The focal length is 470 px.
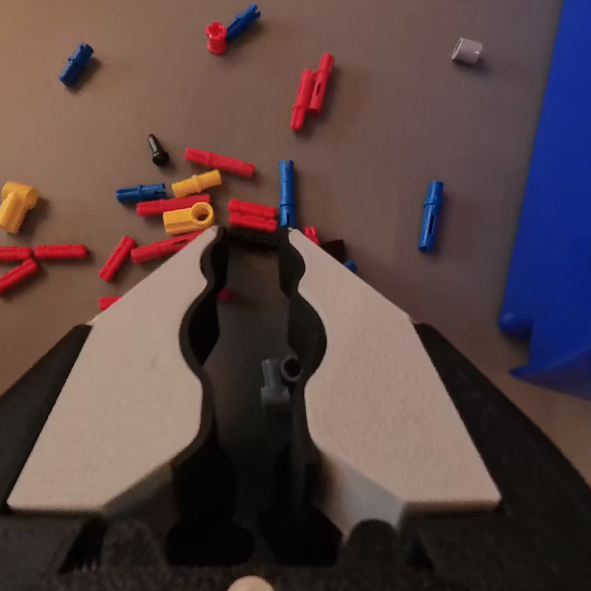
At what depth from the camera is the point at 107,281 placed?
0.145 m

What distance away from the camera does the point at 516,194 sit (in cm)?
16.8

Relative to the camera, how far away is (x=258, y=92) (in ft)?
0.546

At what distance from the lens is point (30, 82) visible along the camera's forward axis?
0.158 meters

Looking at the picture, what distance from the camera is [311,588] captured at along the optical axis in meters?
0.052

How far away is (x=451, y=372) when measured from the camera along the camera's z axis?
0.087 metres

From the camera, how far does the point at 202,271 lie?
0.110 meters
